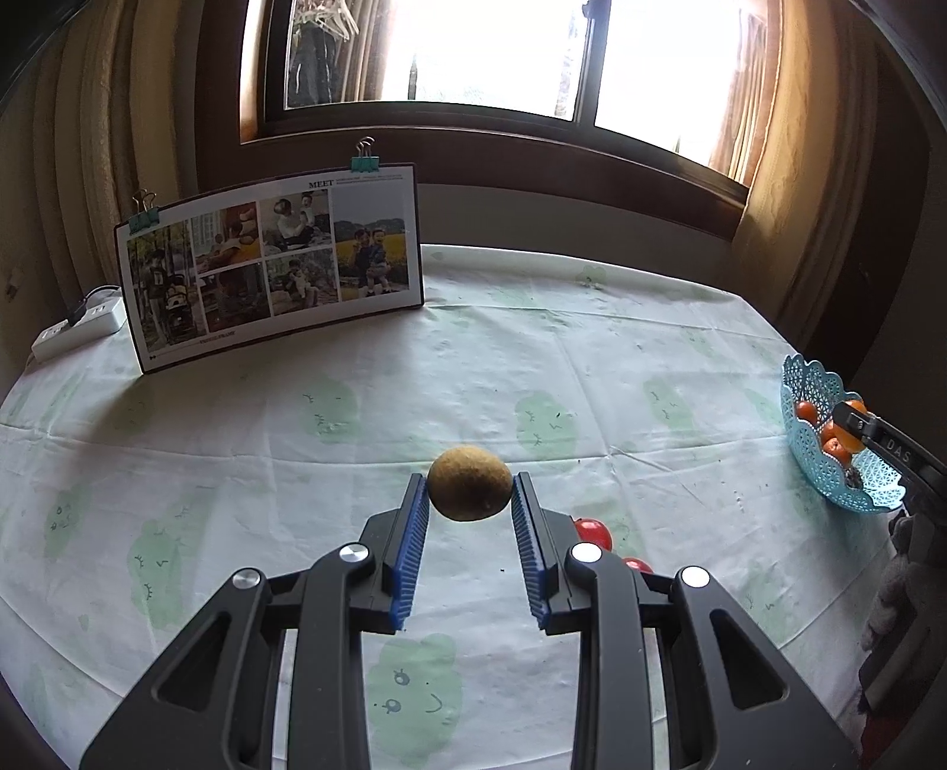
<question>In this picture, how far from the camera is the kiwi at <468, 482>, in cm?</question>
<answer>The depth is 11.1 cm.</answer>
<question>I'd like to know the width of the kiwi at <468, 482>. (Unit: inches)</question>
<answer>Around 1.1 in, I'd say.</answer>
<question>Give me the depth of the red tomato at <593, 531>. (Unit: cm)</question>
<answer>Its depth is about 16.7 cm.</answer>
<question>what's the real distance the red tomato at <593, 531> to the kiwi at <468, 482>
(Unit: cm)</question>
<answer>Estimated: 9.4 cm.</answer>
